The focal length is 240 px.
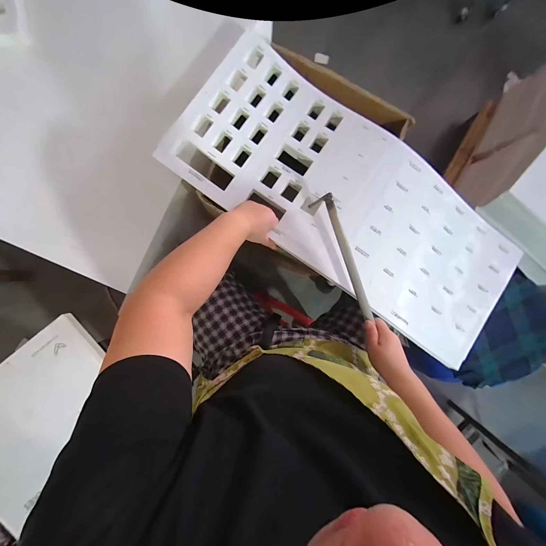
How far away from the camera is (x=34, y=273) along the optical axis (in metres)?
1.09

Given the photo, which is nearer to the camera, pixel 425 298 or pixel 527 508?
pixel 425 298

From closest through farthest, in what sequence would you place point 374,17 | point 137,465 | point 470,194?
point 137,465 → point 470,194 → point 374,17

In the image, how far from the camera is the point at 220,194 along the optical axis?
20.08 inches

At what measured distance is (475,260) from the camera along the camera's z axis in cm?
59.7

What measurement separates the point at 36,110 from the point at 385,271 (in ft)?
3.10

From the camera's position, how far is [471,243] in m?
0.59

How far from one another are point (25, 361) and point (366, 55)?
218.2cm

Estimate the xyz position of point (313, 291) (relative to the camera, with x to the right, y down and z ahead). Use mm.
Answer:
(197, 91, 1160)

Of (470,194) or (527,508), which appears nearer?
(470,194)

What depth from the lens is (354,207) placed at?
1.723 ft

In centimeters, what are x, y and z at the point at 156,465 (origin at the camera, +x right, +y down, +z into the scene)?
(-8.9, 14.8, 18.1)

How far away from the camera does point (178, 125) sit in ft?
1.61

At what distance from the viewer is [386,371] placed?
428 mm

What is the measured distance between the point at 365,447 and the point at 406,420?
0.07m

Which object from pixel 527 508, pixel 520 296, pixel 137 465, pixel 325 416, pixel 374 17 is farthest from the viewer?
pixel 374 17

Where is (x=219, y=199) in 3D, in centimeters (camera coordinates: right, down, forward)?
(-11.7, -15.9, 51.3)

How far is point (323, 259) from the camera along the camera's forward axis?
517mm

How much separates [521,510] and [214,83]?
6.306ft

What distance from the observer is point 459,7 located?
1.21 m

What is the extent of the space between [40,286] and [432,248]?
62.87 inches

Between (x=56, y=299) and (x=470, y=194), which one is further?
(x=56, y=299)

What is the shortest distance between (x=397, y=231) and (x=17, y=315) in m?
1.60
